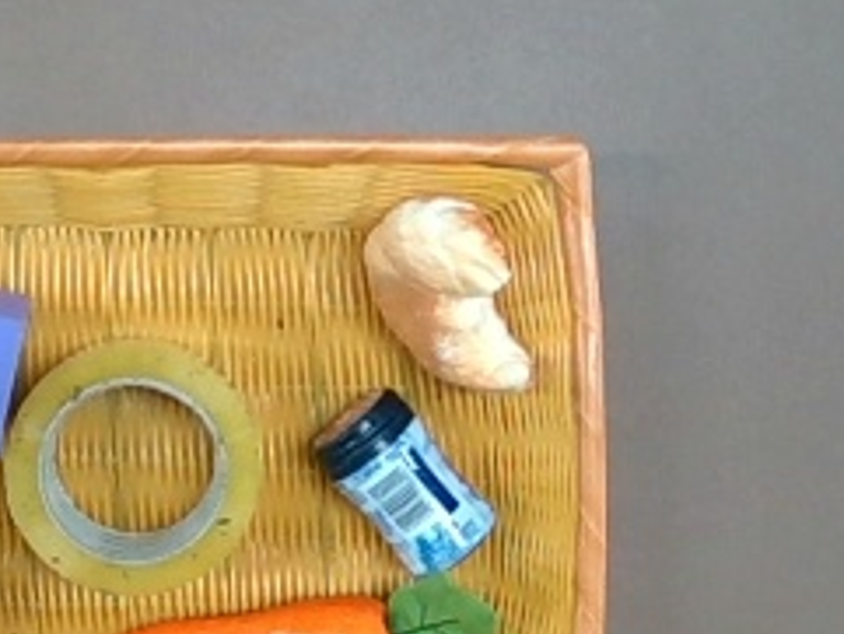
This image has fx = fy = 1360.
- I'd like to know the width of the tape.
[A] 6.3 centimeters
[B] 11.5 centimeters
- B
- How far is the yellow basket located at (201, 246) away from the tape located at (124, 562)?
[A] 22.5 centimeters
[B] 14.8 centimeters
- B
